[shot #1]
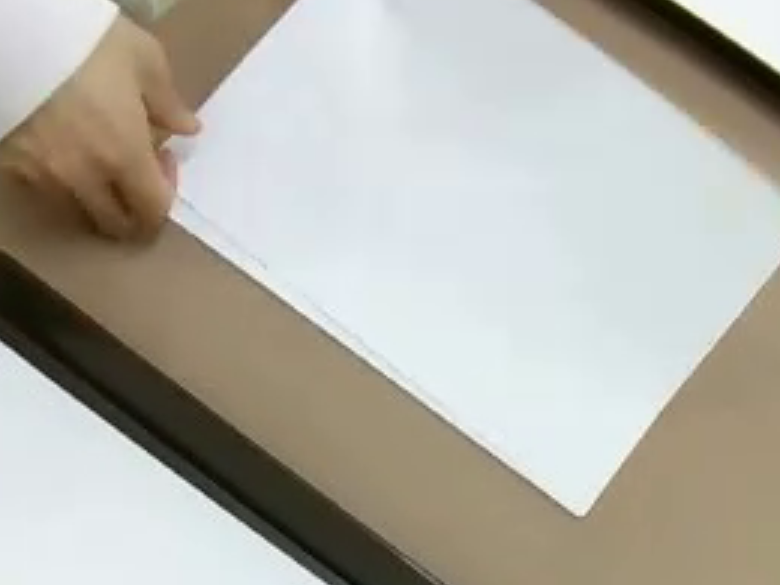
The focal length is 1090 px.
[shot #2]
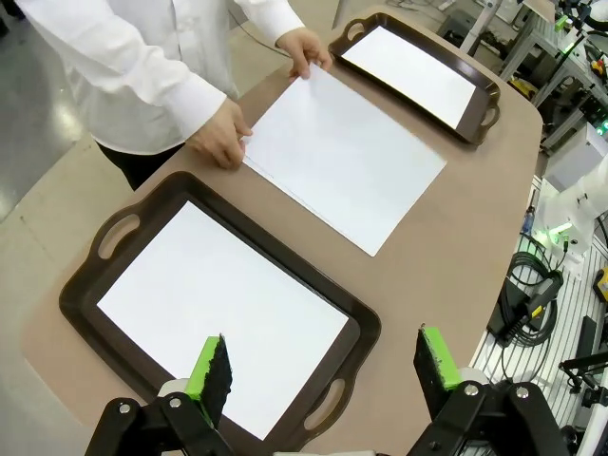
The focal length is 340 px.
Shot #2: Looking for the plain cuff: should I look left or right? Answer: left
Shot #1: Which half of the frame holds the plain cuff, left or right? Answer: left
